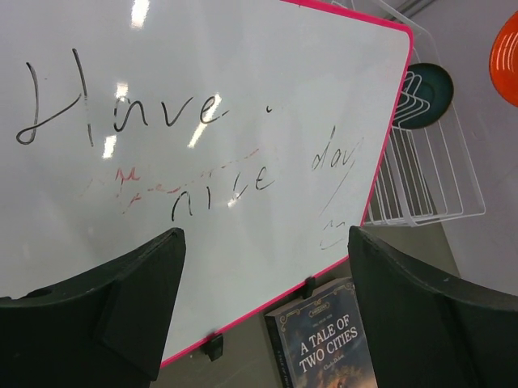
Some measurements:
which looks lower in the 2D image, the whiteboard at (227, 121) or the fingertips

The fingertips.

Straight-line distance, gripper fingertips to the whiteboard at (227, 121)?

About 10.3 cm.

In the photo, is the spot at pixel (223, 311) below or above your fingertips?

Below.

